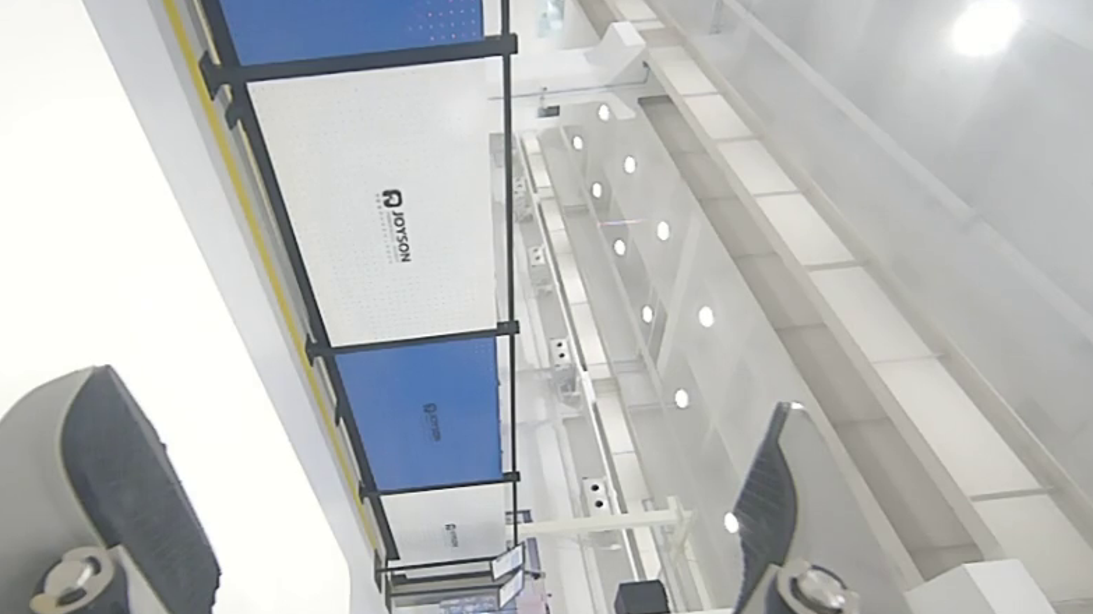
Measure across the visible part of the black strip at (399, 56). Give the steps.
Real size ≈ 99.5 cm
Edge pixels: (221, 77), (516, 43)
Apparent size = √((516 - 221)² + (77 - 43)²) = 297 px
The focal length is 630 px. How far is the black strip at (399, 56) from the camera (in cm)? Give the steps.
Depth = focal length × real size / apparent size = 630 × 99.5 / 297 = 211.1 cm
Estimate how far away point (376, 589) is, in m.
3.58
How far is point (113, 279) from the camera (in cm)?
40.1
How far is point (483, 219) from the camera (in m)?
2.41
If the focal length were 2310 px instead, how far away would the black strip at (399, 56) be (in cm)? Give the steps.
Depth = focal length × real size / apparent size = 2310 × 99.5 / 297 = 773.9 cm
